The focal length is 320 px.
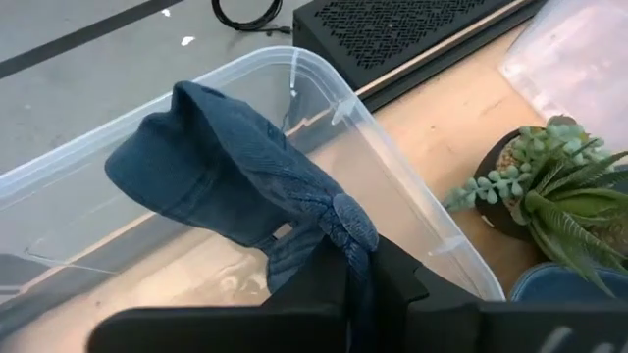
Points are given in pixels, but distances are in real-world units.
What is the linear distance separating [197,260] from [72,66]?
1.419 m

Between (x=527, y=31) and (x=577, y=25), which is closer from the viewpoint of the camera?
(x=577, y=25)

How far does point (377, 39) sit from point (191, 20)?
1038mm

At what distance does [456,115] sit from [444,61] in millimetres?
65

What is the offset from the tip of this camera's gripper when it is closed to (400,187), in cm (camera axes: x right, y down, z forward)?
(3.2, -1.5, 4.9)

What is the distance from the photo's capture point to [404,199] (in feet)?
0.532

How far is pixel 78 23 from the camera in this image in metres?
1.322

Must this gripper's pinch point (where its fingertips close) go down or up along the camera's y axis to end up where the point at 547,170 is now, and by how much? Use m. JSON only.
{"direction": "up", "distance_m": 0.026}

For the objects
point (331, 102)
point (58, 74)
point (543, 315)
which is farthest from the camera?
point (58, 74)

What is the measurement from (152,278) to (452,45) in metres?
0.389

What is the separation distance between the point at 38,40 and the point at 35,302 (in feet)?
5.008

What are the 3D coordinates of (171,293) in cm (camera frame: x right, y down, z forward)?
(-12.3, 9.6, 26.7)

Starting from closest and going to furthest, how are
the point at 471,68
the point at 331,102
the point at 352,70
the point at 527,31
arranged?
1. the point at 331,102
2. the point at 527,31
3. the point at 471,68
4. the point at 352,70

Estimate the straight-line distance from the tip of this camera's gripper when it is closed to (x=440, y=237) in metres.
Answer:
0.064

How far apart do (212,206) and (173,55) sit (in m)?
1.397

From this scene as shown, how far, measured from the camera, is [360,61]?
2.185 ft

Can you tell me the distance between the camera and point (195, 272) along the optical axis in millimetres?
273

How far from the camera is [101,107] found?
121.6cm

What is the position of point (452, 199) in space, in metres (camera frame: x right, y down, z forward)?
(0.123, 0.018, 0.287)

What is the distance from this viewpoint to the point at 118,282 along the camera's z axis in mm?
266

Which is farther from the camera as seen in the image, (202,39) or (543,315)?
(202,39)

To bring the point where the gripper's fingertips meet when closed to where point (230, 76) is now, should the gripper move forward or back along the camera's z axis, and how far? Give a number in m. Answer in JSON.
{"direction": "forward", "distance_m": 0.058}

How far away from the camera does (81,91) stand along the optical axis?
123.1cm

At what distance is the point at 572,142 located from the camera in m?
0.214

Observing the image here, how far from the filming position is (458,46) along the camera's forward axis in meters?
0.362

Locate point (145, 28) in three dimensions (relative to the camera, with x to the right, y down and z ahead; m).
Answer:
(-0.727, -0.643, 1.341)

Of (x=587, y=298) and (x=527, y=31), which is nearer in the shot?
(x=587, y=298)
